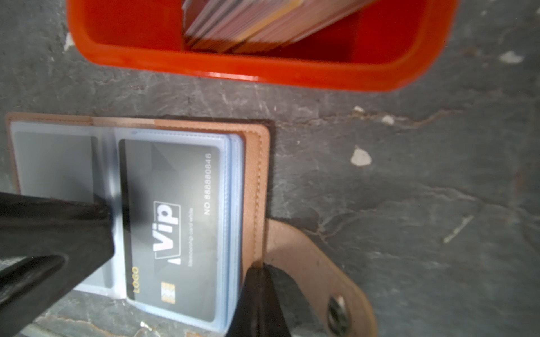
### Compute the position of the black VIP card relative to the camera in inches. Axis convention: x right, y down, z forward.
(-1.7, 0.1, 3.6)

